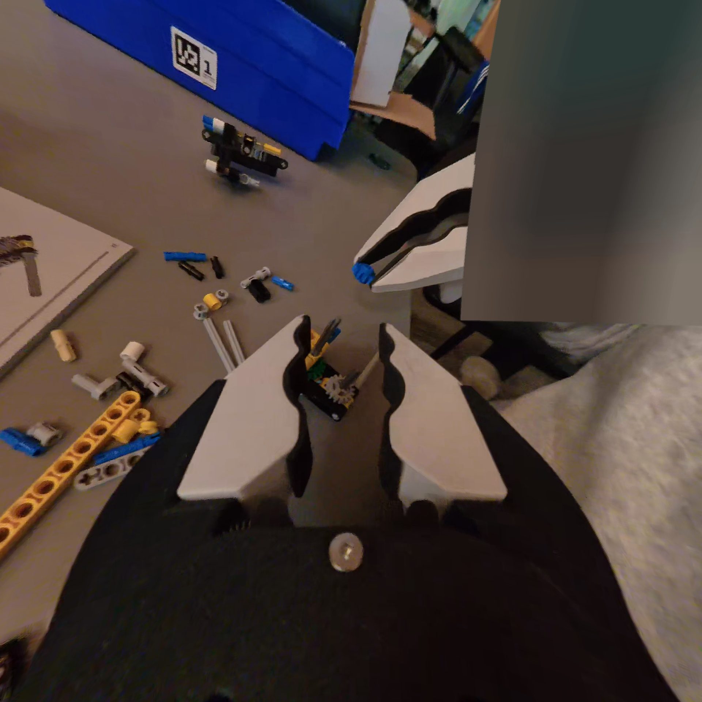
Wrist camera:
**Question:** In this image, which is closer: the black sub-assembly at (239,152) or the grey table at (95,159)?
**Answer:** grey table

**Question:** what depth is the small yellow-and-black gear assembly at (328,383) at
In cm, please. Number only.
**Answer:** 17.2

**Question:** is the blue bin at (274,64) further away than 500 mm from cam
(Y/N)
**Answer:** N.

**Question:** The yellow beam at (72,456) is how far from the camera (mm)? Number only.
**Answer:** 117

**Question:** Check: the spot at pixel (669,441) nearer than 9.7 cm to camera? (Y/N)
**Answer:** N.

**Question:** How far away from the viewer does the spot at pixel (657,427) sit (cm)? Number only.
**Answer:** 13.7

